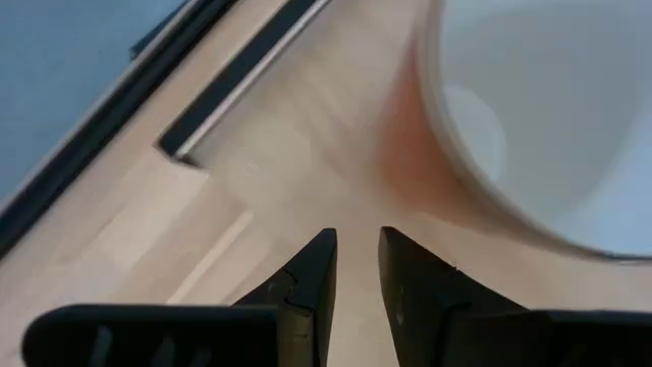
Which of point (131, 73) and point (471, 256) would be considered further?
point (131, 73)

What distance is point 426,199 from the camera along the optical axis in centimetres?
19.1

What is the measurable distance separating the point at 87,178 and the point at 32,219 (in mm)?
59

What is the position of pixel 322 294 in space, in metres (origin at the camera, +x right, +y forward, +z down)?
(-0.001, 0.064, 0.021)

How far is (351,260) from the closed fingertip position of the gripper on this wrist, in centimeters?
8.1

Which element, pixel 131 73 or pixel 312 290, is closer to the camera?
pixel 312 290

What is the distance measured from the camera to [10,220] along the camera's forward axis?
29.8cm

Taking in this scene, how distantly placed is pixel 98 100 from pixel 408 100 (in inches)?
11.32

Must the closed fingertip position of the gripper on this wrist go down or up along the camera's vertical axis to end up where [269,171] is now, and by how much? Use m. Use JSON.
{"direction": "up", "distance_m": 0.028}

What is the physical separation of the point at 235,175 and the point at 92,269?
0.23 meters

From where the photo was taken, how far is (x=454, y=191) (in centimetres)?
19.2

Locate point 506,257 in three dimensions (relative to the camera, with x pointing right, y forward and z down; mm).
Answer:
(104, 191, 41)

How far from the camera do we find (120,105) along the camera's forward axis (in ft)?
1.01

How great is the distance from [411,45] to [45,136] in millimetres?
350

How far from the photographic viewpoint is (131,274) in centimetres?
31.3

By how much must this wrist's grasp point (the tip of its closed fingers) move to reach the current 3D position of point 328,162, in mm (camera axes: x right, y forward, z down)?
(-10, 80, -33)

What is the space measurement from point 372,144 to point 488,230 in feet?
0.28

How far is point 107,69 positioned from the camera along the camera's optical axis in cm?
33.1

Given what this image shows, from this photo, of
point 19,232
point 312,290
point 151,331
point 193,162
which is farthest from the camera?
point 19,232

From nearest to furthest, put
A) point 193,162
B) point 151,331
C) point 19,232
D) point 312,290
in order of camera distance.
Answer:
1. point 151,331
2. point 312,290
3. point 193,162
4. point 19,232

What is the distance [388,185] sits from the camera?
19.1 centimetres

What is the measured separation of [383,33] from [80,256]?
1.087 feet

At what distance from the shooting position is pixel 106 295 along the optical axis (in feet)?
1.02

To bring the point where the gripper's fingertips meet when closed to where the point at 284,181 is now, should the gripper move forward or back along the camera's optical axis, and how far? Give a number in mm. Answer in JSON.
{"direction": "forward", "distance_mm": 78}

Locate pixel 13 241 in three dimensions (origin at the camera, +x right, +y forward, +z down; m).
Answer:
(-0.294, 0.305, 0.050)

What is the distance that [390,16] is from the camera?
0.642 ft

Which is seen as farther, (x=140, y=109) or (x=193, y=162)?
(x=140, y=109)
